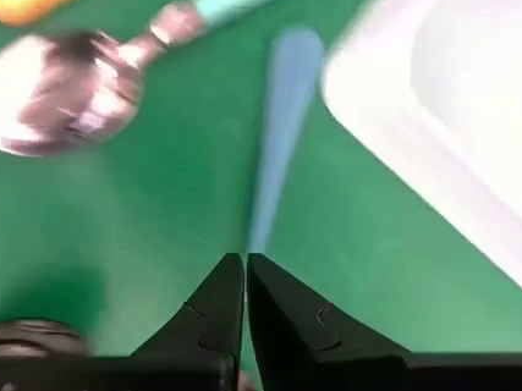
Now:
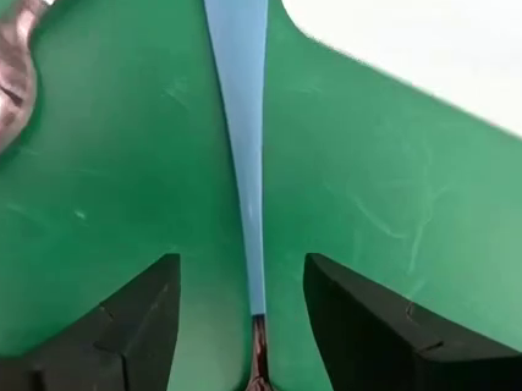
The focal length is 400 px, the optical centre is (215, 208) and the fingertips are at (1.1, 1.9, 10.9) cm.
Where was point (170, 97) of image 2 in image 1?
[227, 128]
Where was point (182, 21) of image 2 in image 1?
[251, 80]
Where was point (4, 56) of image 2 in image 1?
[126, 72]
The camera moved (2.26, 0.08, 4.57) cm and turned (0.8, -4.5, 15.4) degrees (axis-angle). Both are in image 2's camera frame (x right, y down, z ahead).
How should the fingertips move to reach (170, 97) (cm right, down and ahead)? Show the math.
In image 1: (227, 128)
Lens distortion: small
Corrected for the turn = (227, 128) rotated by (-0.8, 4.5, -15.4) degrees = (237, 129)
Parallax in x = 237 - 170 = 67 px
Pixels from centre = 237 - 215 = 22 px
Depth = (focal length · move right - pixels from centre · move ahead) / parallax = (400 · 2.26 - 22 · 4.57) / 67 = (904 - 100.54) / 67 = 803.46 / 67 = 12.0 cm
Right of the camera = (x - centre x) · depth / focal length = (170 - 215) · 12.0 / 400 = -1.4 cm
Down from the camera = (y - centre y) · depth / focal length = (97 - 208) · 12.0 / 400 = -3.3 cm
From the fingertips = (right, down, depth) - fingertips = (-1.4, -3.3, 12.0) - (1.1, 1.9, 10.9) = (-2.5, -5.2, 1.1) cm
Between the fingers? no
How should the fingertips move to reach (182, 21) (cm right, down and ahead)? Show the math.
In image 1: (251, 80)
Lens distortion: small
Corrected for the turn = (251, 80) rotated by (-0.8, 4.5, -15.4) degrees = (248, 76)
Parallax in x = 248 - 182 = 66 px
Pixels from centre = 248 - 215 = 33 px
Depth = (focal length · move right - pixels from centre · move ahead) / parallax = (400 · 2.26 - 33 · 4.57) / 66 = (904 - 150.81) / 66 = 753.19 / 66 = 11.4 cm
Right of the camera = (x - centre x) · depth / focal length = (182 - 215) · 11.4 / 400 = -0.9 cm
Down from the camera = (y - centre y) · depth / focal length = (21 - 208) · 11.4 / 400 = -5.3 cm
From the fingertips = (right, down, depth) - fingertips = (-0.9, -5.3, 11.4) - (1.1, 1.9, 10.9) = (-2.0, -7.2, 0.5) cm
Between the fingers? no
